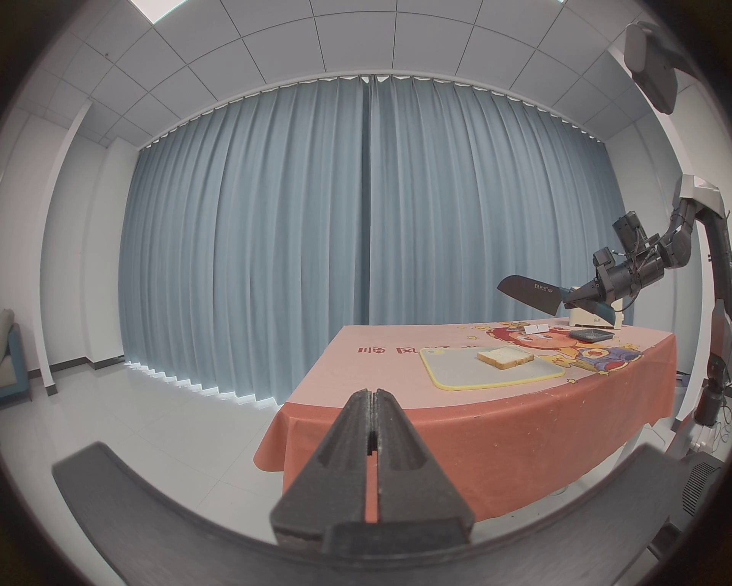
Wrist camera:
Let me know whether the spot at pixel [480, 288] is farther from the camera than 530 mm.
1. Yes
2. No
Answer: 1. Yes
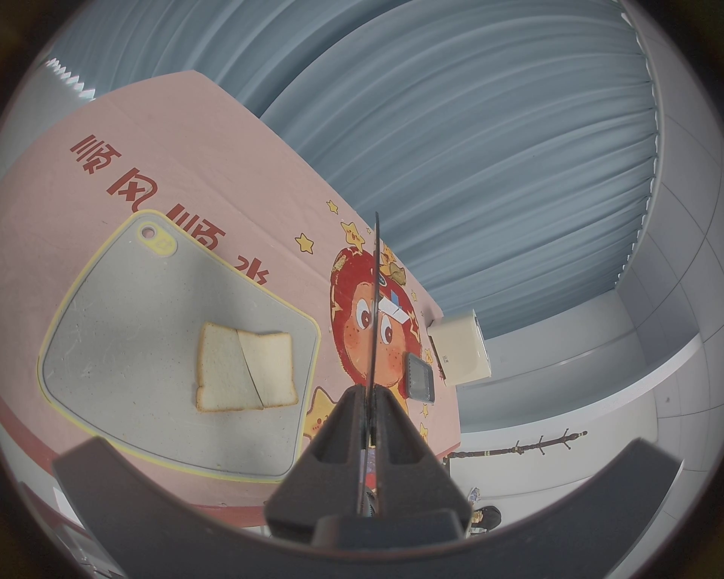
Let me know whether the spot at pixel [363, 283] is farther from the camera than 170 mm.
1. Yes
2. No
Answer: 1. Yes
